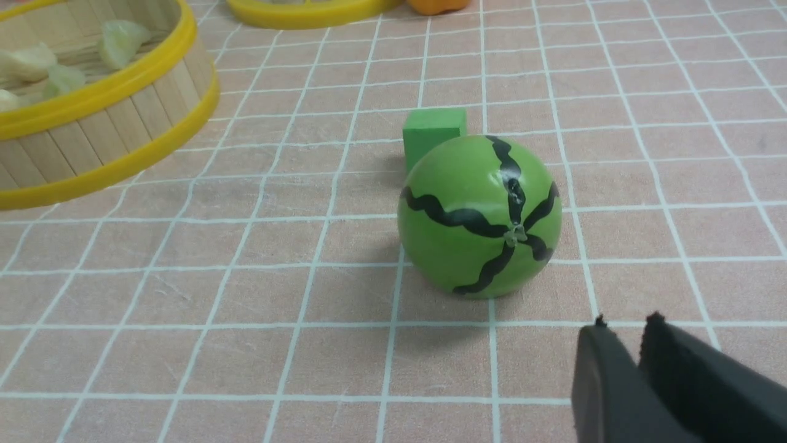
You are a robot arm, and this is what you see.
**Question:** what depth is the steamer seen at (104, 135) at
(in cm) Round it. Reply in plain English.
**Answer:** The distance from the camera to the steamer seen at (104, 135) is 38cm.

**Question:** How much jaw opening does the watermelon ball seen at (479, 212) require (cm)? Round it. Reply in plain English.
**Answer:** The width across the watermelon ball seen at (479, 212) works out to 7cm.

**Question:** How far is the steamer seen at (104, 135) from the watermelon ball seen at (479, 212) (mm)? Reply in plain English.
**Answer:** The estimated distance from the watermelon ball seen at (479, 212) to the steamer seen at (104, 135) is 279mm.

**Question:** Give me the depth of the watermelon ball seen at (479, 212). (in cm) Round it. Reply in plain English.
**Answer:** The distance from the camera to the watermelon ball seen at (479, 212) is 23cm.

